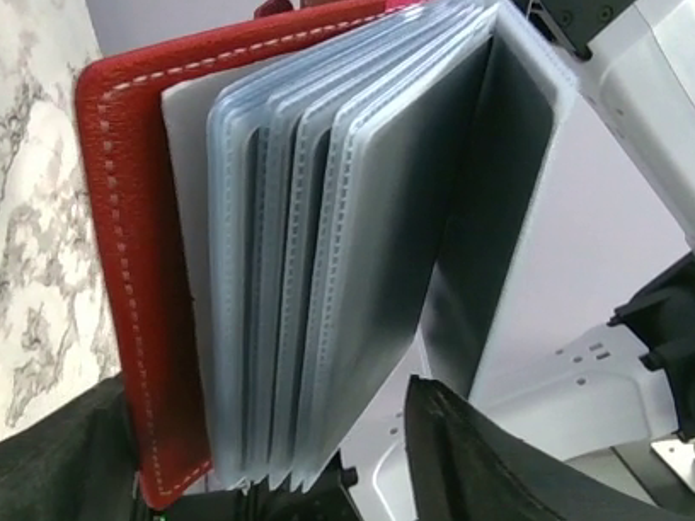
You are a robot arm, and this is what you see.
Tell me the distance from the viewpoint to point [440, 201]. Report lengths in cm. 14.1 centimetres
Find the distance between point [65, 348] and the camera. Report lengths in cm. 35.1 centimetres
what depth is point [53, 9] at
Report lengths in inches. 16.6 inches
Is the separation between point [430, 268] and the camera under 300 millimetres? Yes
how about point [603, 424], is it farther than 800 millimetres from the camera No
